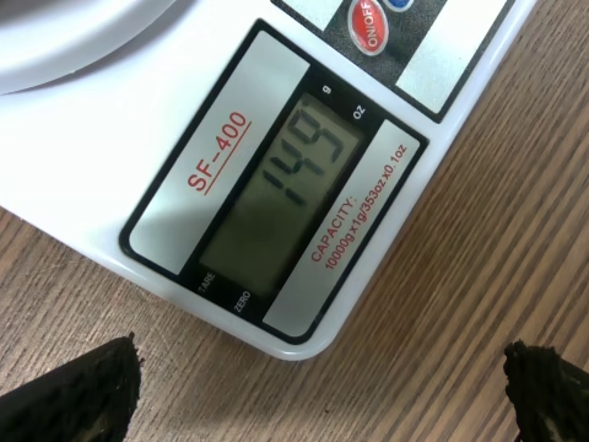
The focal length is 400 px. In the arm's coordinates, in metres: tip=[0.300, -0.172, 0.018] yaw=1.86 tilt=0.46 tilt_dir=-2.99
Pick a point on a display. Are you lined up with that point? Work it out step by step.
Display: pixel (249, 252)
Where the gripper would land: (327, 345)
Error right in the image ≈ -0.020 m
Error up in the image ≈ 0.026 m
Image right, in the arm's axes = (cos(yaw), sin(yaw)) = (cos(1.86), sin(1.86)) = (-0.285, 0.958)
Image up, in the arm's axes = (-sin(yaw), cos(yaw)) = (-0.958, -0.285)
Move = error right × image right + error up × image up = -0.020 × (-0.285, 0.958) + 0.026 × (-0.958, -0.285) = (-0.019, -0.027) m
New position = tip + move = (0.300, -0.172) + (-0.019, -0.027) = (0.281, -0.199) m
Distance to move = √((-0.019)² + (-0.027)²) = 0.033 m
Lined up (within 0.02 m)? 0.033 ≥ 0.02, so no
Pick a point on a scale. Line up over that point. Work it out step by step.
Scale: pixel (222, 161)
Where the gripper would land: (327, 345)
Error right in the image ≈ -0.027 m
Error up in the image ≈ 0.049 m
Image right, in the arm's axes = (cos(yaw), sin(yaw)) = (cos(1.86), sin(1.86)) = (-0.285, 0.958)
Image up, in the arm's axes = (-sin(yaw), cos(yaw)) = (-0.958, -0.285)
Move = error right × image right + error up × image up = -0.027 × (-0.285, 0.958) + 0.049 × (-0.958, -0.285) = (-0.039, -0.040) m
New position = tip + move = (0.300, -0.172) + (-0.039, -0.040) = (0.261, -0.212) m
Distance to move = √((-0.039)² + (-0.040)²) = 0.056 m
Lined up before the move (within 0.02 m)? 0.056 ≥ 0.02, so no
